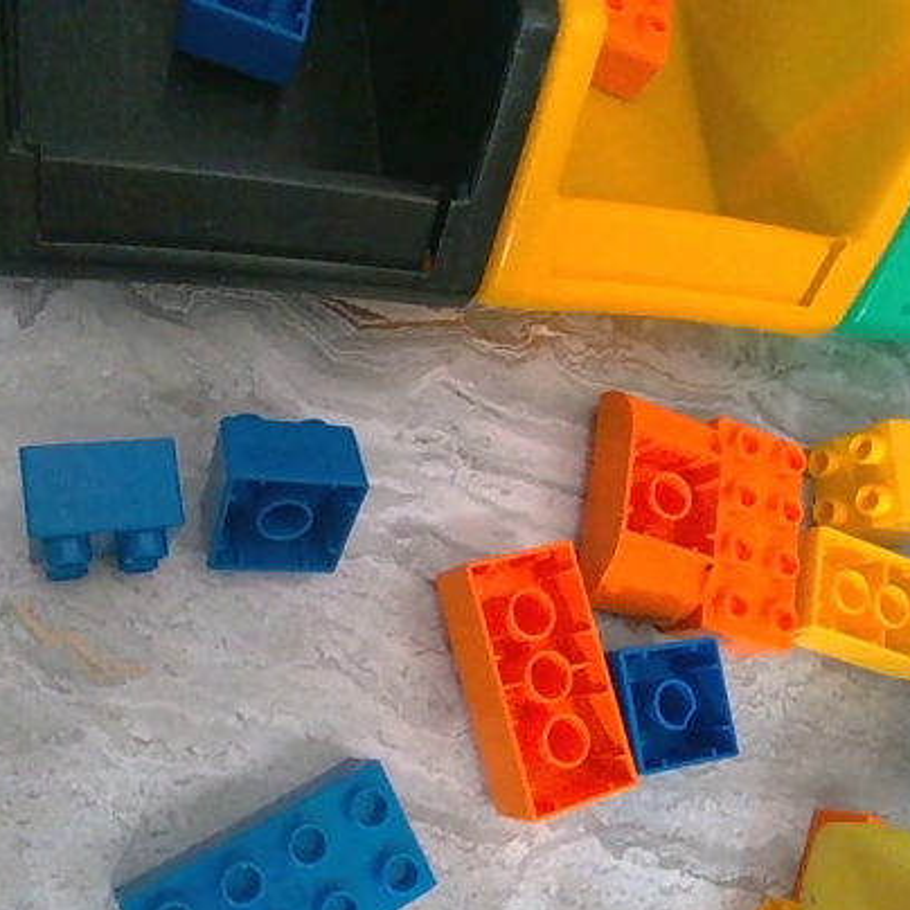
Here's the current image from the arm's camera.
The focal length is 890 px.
Prompt: Which horizontal direction in the camera image points from the small blue lego near 118,485 toward the small blue brick near 672,697: left or right?
[A] right [B] left
Response: A

Prompt: If you push the small blue lego near 118,485 sideways from its left side, as seen from the camera, does it move away from the gripper or toward the gripper?
[A] toward the gripper [B] away from the gripper
Response: A

